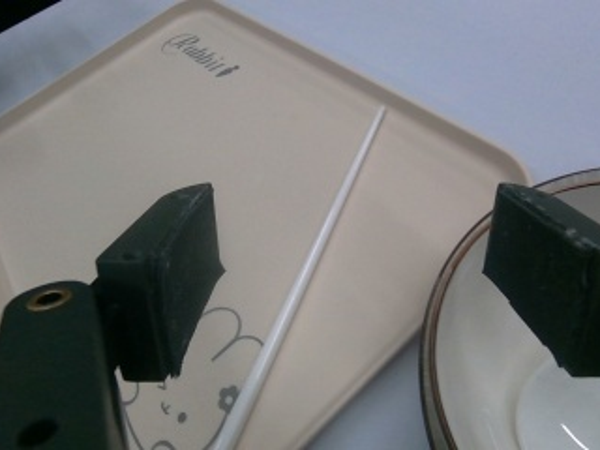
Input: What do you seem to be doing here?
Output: I seem to be reaching to pick up the thin white stick from the tray.
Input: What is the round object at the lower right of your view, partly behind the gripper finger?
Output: A pale bowl with a brown rim
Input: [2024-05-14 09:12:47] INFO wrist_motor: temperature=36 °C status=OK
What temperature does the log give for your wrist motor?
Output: The log gives a wrist motor temperature of 36 °C.
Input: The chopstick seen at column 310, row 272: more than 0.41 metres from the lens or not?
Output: No.
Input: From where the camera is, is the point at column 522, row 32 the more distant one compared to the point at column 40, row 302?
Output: Yes.
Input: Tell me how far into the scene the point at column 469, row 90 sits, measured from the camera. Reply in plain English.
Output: Looks like 0.257 metres.
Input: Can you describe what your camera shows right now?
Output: Between two dark gripper fingers I see a beige tray with a rabbit drawing and a thin white stick lying across it, with a pale brown-rimmed bowl to the right on a light surface.
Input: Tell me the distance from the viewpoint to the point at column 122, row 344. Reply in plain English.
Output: Roughly 0.077 metres from the viewpoint.
